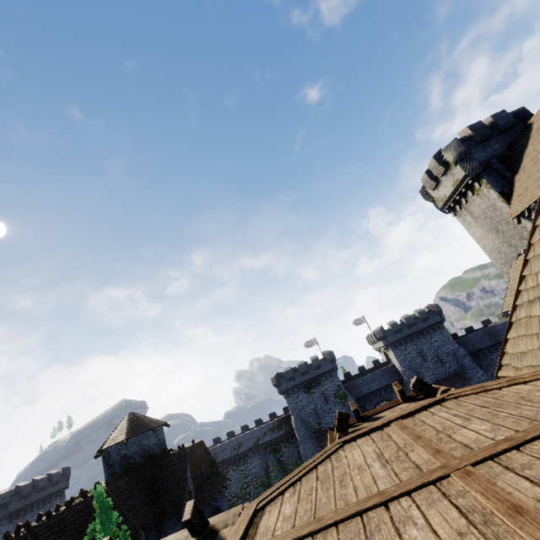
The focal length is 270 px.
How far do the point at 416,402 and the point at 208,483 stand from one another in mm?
25850

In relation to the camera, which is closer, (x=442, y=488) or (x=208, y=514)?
(x=442, y=488)

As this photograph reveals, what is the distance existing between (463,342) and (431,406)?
50.4m

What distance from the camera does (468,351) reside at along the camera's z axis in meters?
45.1

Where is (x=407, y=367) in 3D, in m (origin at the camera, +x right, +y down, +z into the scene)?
(22.55, 16.03, 44.41)

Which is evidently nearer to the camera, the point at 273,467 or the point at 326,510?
the point at 326,510

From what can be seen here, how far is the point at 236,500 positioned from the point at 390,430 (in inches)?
2126

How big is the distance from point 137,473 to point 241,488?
99.8 feet

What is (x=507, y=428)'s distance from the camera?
11.4ft

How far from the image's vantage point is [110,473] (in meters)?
23.6

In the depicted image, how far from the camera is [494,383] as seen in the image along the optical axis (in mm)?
5145

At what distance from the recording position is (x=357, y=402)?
46906 mm

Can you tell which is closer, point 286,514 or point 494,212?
point 286,514

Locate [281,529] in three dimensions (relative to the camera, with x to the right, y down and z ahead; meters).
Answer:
(0.15, 3.32, 3.46)

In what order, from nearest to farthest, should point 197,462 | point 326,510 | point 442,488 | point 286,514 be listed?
point 442,488 < point 326,510 < point 286,514 < point 197,462

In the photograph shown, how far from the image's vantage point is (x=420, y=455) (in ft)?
12.4

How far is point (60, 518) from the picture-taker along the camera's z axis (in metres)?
16.5

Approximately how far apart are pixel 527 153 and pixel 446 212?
335 inches

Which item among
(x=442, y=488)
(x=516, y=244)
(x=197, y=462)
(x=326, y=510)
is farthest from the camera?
(x=197, y=462)

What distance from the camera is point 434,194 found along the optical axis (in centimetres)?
2873

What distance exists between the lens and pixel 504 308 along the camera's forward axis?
72.6 ft

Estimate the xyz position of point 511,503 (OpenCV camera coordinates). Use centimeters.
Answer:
(198, 191, 221)

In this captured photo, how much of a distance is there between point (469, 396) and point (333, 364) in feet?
143
